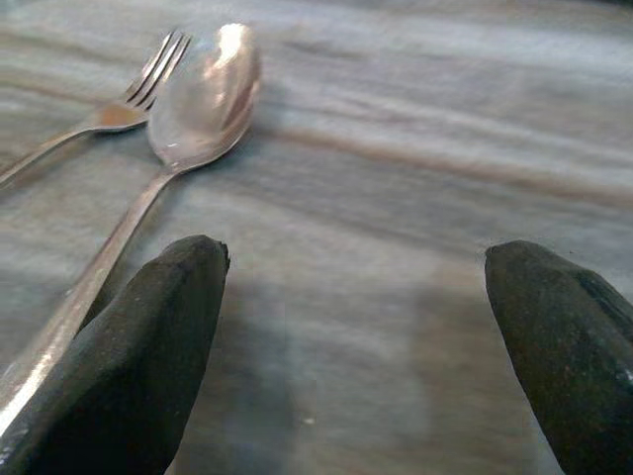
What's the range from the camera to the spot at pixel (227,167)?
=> approx. 0.144 meters
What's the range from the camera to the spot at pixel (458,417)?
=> approx. 0.088 meters
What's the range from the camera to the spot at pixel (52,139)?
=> approx. 0.150 meters
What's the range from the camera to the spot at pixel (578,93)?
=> approx. 0.180 meters
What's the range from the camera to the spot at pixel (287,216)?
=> approx. 0.129 meters
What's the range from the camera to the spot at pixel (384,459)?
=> approx. 0.084 meters
